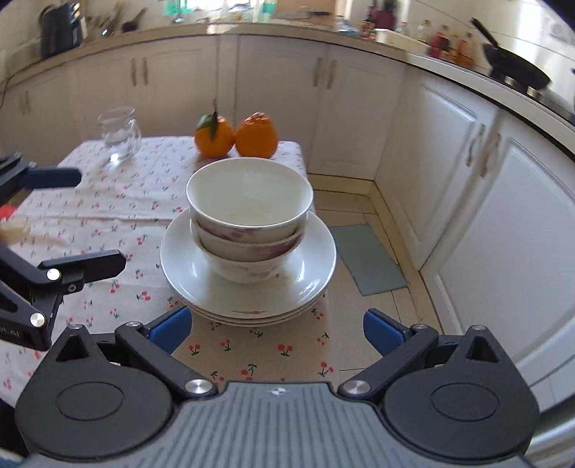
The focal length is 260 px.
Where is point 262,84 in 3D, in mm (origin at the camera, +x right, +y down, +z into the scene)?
(-69, -710, 1012)

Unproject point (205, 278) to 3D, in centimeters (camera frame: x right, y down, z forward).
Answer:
(-7.5, 3.2, 26.9)

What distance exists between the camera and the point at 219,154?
18.57 inches

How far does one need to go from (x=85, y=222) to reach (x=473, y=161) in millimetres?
933

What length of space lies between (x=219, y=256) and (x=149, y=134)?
1.238 meters

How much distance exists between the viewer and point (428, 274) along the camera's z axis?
872 mm

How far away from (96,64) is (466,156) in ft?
5.126

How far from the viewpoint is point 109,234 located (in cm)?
31.8

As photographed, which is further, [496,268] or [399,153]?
[399,153]

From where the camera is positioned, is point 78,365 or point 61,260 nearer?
point 78,365

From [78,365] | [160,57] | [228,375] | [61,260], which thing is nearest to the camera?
[78,365]

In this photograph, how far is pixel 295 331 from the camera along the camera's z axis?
0.836 ft

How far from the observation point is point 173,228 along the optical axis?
0.908 ft

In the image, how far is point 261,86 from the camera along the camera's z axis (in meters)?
1.017

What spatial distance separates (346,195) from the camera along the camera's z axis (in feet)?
4.653

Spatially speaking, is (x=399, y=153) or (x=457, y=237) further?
(x=399, y=153)

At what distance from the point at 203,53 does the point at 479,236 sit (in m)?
1.227

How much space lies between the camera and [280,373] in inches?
8.76

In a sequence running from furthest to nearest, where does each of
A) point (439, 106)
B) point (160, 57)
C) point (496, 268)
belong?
point (160, 57) → point (439, 106) → point (496, 268)

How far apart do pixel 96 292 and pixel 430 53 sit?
62.90 inches

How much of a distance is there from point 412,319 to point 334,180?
81.5 centimetres

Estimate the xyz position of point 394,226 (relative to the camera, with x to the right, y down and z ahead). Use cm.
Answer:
(52.8, -9.5, 113.5)

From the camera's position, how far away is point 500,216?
52.6 cm
